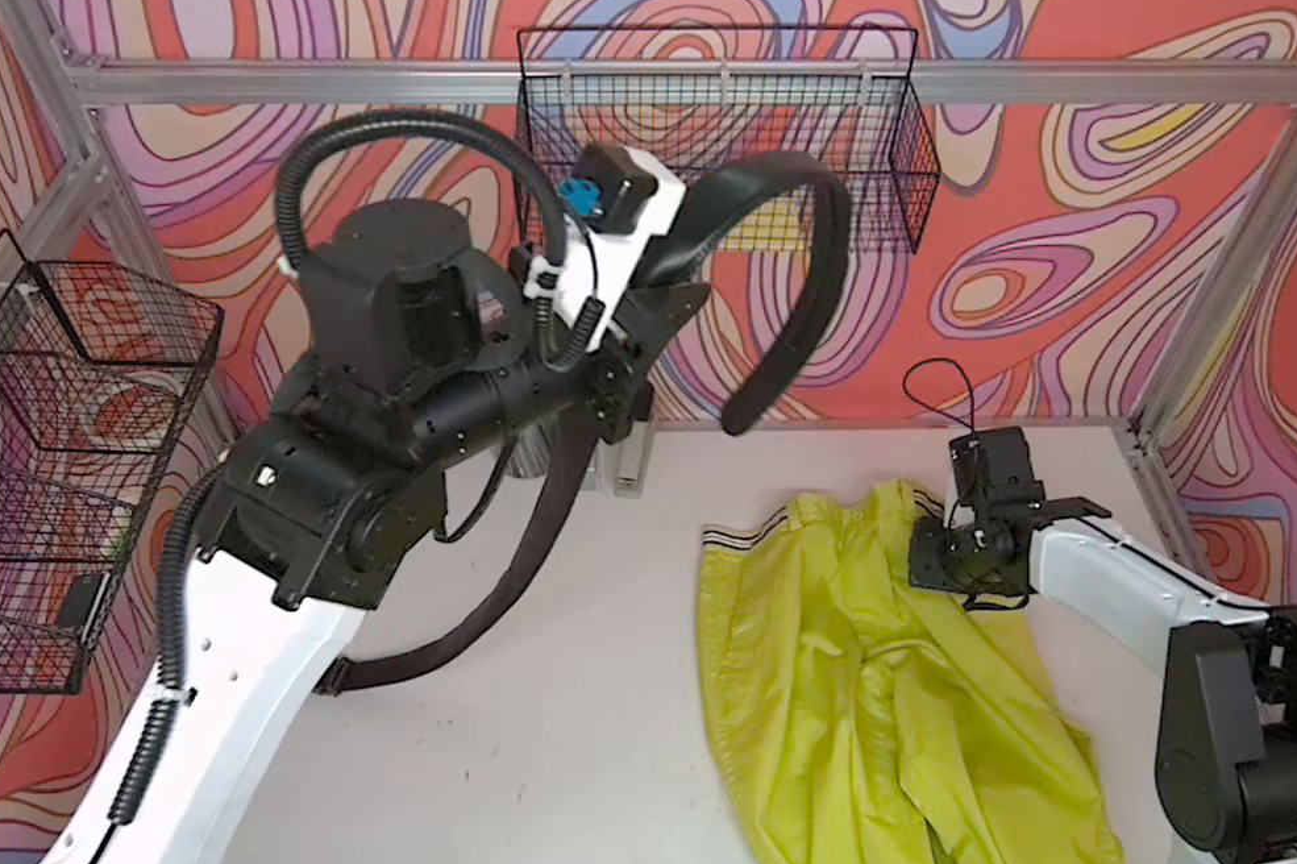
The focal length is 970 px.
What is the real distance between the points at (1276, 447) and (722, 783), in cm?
68.7
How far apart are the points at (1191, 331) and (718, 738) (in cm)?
75.5
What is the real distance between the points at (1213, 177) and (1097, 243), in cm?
12.3
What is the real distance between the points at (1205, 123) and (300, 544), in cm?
100.6
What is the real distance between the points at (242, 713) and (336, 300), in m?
0.17
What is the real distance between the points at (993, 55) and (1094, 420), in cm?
53.5
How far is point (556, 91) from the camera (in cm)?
89.7
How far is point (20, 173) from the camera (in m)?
0.87
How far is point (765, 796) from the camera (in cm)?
87.9
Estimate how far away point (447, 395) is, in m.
0.45
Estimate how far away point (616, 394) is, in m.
0.49
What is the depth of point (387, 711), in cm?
97.2
